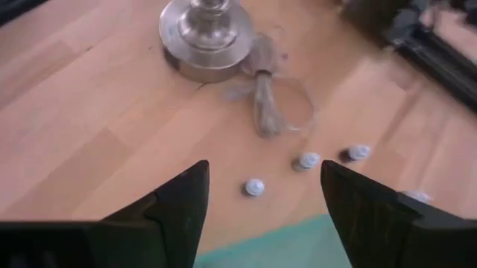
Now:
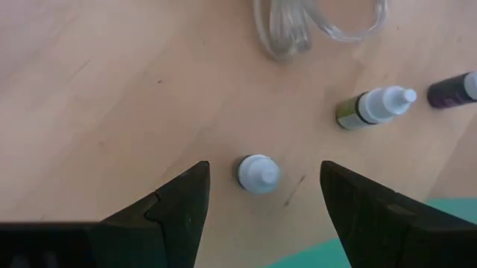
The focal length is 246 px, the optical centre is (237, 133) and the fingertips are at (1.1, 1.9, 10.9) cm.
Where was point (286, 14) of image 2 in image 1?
[268, 117]
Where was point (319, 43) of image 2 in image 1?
[283, 131]
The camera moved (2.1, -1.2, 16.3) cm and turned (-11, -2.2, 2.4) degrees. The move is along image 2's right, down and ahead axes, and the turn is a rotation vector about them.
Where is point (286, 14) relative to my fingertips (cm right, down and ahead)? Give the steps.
Match in image 1: (268, 117)
Lens distortion: small
Corrected for the turn = (268, 117) rotated by (11, 2.2, -2.4) degrees = (277, 67)
Parallax in y = 67 - 14 = 53 px
Pixels from centre = 67 - 133 = -66 px
Depth = (focal length * move down - pixels from centre * move ahead) / parallax = (246 * (-1.2) - (-66) * 16.3) / 53 = (-295.2 - (-1075.8)) / 53 = 780.6 / 53 = 14.7 cm
Right of the camera = (x - centre x) * depth / focal length = (286 - 237) * 14.7 / 246 = 2.9 cm
Down from the camera = (y - centre y) * depth / focal length = (14 - 133) * 14.7 / 246 = -7.1 cm
From the fingertips = (right, down, depth) - fingertips = (2.9, -7.1, 14.7) - (1.1, 1.9, 10.9) = (1.8, -9.0, 3.8) cm
Between the fingers? no
